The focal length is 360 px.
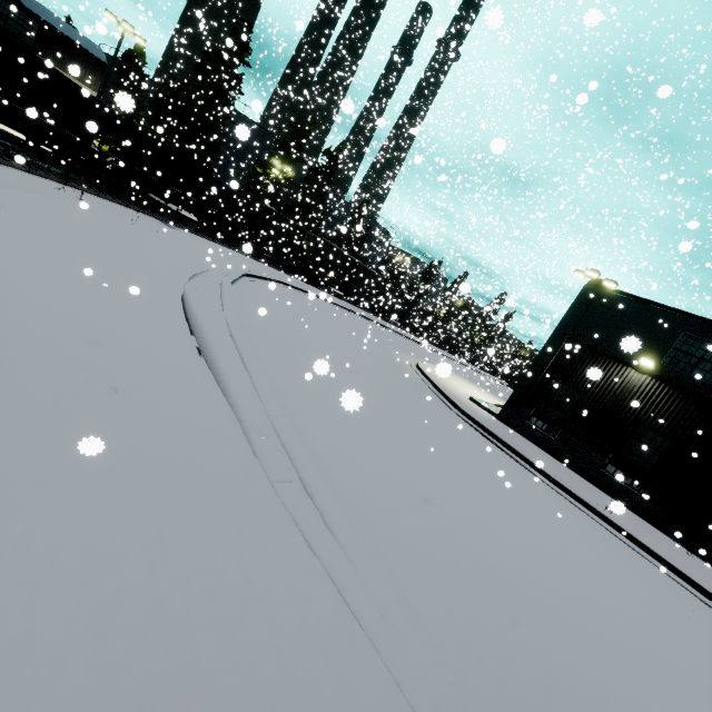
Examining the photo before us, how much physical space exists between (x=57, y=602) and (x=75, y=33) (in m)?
46.0

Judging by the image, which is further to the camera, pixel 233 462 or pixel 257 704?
pixel 233 462

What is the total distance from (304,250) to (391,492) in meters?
36.4

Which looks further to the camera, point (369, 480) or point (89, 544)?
point (369, 480)

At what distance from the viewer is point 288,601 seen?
275cm

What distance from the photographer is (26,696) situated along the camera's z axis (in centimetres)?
162

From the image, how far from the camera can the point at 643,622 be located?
6277mm

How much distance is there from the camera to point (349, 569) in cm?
332

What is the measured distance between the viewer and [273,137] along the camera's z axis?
43906 mm

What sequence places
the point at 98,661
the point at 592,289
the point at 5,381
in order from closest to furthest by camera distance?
the point at 98,661
the point at 5,381
the point at 592,289

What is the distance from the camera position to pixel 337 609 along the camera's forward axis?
291 centimetres

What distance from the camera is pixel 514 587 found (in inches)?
201

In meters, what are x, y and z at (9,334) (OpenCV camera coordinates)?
(-3.81, -0.24, 3.91)

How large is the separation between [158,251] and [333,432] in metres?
9.87

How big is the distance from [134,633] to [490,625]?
3.80m

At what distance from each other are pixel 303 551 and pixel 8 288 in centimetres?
523

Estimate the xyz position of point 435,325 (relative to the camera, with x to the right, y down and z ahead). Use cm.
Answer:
(1299, -500, 5812)

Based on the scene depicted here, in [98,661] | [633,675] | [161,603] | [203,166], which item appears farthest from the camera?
[203,166]

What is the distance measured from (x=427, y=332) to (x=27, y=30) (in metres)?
51.2

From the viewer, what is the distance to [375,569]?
351 centimetres

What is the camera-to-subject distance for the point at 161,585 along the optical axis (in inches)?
93.0

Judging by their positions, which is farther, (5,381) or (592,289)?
(592,289)

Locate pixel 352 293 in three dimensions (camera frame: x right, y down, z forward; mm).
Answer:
(-479, -7725, 43750)
